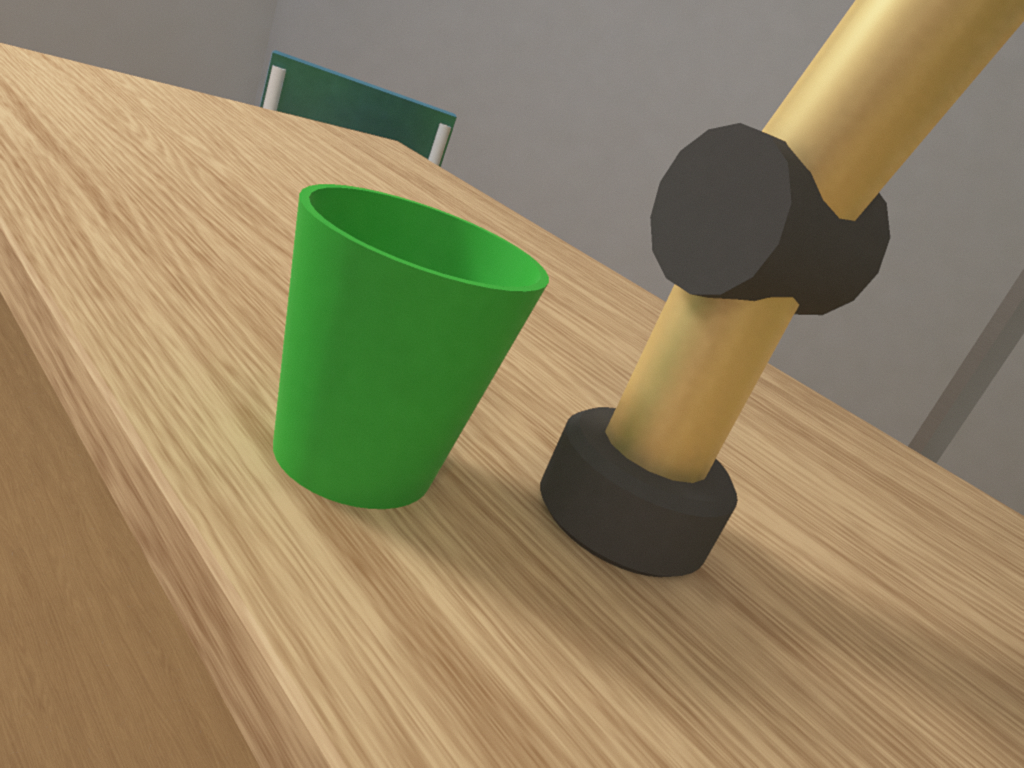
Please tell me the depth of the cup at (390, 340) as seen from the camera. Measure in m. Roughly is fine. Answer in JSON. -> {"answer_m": 0.22}
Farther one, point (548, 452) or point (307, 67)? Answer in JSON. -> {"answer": "point (307, 67)"}
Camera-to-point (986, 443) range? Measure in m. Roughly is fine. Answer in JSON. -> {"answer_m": 2.94}
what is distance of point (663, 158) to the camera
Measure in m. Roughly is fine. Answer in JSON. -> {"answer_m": 3.20}
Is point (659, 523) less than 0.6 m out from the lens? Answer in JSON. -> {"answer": true}
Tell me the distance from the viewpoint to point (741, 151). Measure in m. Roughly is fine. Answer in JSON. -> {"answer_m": 0.24}
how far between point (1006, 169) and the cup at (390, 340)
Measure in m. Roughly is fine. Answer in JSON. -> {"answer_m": 3.17}
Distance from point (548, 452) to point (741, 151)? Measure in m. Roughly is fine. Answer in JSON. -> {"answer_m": 0.16}
